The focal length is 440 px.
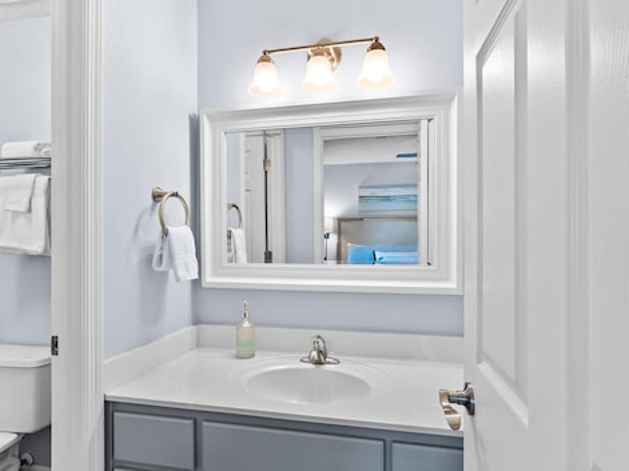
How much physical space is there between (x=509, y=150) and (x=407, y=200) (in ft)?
3.52

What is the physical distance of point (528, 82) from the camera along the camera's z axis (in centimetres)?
51

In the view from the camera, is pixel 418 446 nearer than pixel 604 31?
No

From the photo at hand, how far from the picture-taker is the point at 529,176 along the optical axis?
500 millimetres

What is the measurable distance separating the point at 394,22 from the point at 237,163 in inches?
32.4

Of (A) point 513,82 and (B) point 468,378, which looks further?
(B) point 468,378

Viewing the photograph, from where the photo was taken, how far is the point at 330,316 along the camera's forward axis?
174cm

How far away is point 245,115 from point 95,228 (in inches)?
31.7

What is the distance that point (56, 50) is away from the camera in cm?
125

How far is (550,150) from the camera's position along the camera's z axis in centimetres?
44

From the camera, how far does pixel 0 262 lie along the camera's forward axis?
2054 mm

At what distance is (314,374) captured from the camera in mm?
1551

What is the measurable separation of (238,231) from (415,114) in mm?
844

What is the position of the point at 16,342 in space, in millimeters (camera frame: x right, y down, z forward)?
(-1391, 500, 2038)

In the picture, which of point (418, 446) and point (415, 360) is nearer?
point (418, 446)

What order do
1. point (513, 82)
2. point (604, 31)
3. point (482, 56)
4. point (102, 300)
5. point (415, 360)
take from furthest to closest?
point (415, 360)
point (102, 300)
point (482, 56)
point (513, 82)
point (604, 31)

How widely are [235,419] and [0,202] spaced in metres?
1.48

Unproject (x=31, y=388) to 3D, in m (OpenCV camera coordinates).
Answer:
(-1.21, 0.66, 1.85)

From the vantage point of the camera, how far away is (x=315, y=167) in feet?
5.81

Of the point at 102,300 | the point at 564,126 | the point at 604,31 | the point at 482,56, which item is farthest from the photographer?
the point at 102,300

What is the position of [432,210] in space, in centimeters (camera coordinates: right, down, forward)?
(44, -9, 163)

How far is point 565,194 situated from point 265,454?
1.06 meters

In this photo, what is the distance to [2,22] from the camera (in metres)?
2.06
